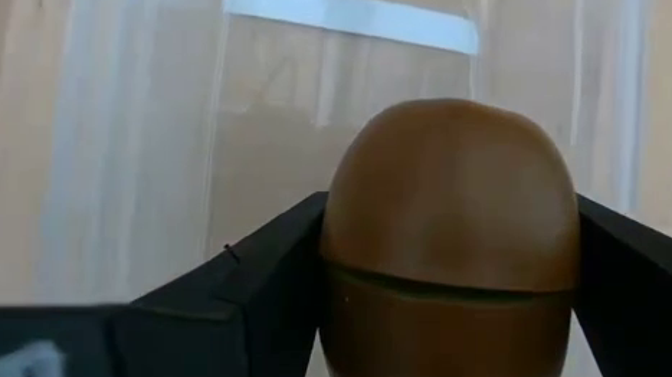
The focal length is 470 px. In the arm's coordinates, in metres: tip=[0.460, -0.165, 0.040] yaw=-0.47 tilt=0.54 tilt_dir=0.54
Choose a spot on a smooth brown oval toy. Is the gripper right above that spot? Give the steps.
Smooth brown oval toy: at (449, 236)
Going straight down, the gripper lands at: (439, 210)
Error right in the image ~ -0.012 m, after correcting for the viewing angle (in raw pixels, the point is right of the landing spot)
Error up in the image ~ -0.001 m
Image right, in the arm's axes = (cos(yaw), sin(yaw)) = (cos(-0.47), sin(-0.47)) = (0.892, -0.453)
Image up, in the arm's axes = (-sin(yaw), cos(yaw)) = (0.453, 0.892)
Move = error right * image right + error up * image up = -0.012 * (0.892, -0.453) + (-0.001) * (0.453, 0.892) = (-0.011, 0.005) m
Target = tip + move = (0.460, -0.165) + (-0.011, 0.005) = (0.449, -0.160) m
Length of the move = sqrt((-0.011)**2 + 0.005**2) = 0.012 m
Lined up (within 0.02 m)? 0.012 < 0.02, so yes
